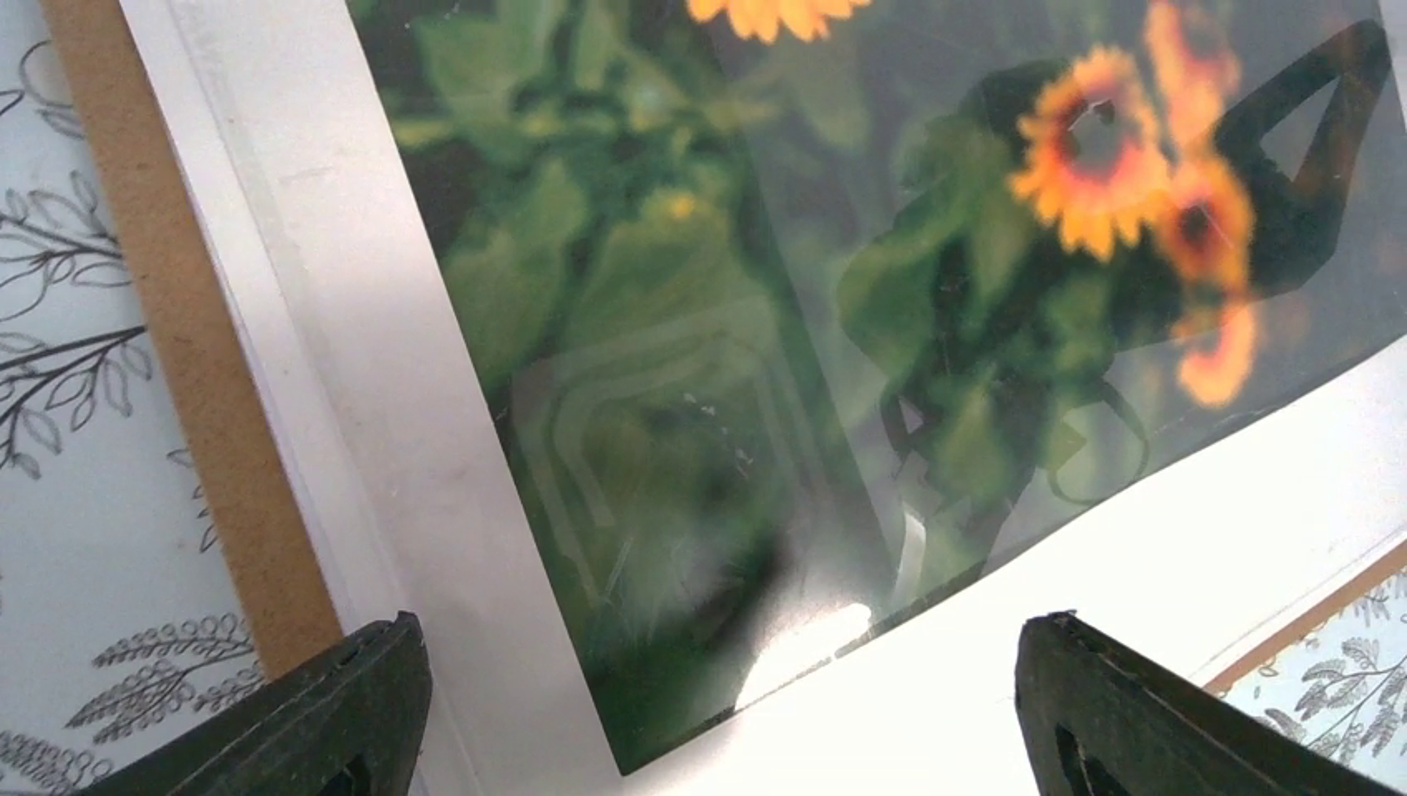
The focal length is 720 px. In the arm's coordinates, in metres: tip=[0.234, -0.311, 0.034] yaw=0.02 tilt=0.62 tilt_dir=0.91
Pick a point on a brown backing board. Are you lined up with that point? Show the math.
Brown backing board: pixel (256, 514)
Where the gripper would land if lowered straight down: (666, 616)
Error right in the picture: about -0.057 m
Error up in the picture: about 0.019 m
Picture right, in the arm's axes = (cos(yaw), sin(yaw)) = (cos(0.02), sin(0.02)) = (1.000, 0.020)
Picture up, in the arm's axes = (-sin(yaw), cos(yaw)) = (-0.020, 1.000)
Move = error right * picture right + error up * picture up = -0.057 * (1.000, 0.020) + 0.019 * (-0.020, 1.000) = (-0.057, 0.018) m
Goal = tip + move = (0.234, -0.311) + (-0.057, 0.018) = (0.177, -0.293) m
Distance to move = sqrt((-0.057)^2 + 0.018^2) = 0.060 m
Lined up (within 0.02 m)? 0.060 >= 0.02, so no
